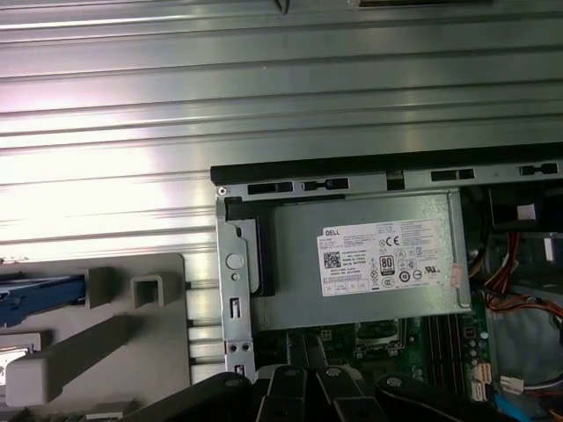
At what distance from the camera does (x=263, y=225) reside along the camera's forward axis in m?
0.21

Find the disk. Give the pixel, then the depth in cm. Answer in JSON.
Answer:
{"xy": [39, 295], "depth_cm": 26.6}

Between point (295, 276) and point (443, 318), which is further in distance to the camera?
point (443, 318)

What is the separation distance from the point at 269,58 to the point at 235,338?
0.31m

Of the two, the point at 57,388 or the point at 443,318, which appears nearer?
the point at 57,388

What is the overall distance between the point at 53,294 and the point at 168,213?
0.431 ft

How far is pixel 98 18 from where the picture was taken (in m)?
0.39

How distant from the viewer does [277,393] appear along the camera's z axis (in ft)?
0.32

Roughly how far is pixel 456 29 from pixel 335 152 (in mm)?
201

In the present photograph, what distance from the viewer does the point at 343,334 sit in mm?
347

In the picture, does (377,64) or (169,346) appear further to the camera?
(377,64)

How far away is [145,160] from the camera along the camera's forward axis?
377mm

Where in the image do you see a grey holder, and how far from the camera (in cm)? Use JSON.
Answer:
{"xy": [98, 333], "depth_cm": 30.5}

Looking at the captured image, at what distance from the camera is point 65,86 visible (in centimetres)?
38.1

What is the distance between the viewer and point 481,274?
1.103 ft

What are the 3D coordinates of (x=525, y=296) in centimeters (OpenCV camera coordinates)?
(23.3, 7.7, 32.8)

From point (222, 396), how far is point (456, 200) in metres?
0.19

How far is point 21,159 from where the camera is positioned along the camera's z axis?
14.78 inches

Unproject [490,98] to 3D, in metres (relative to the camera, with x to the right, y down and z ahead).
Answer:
(0.236, -0.133, 0.389)
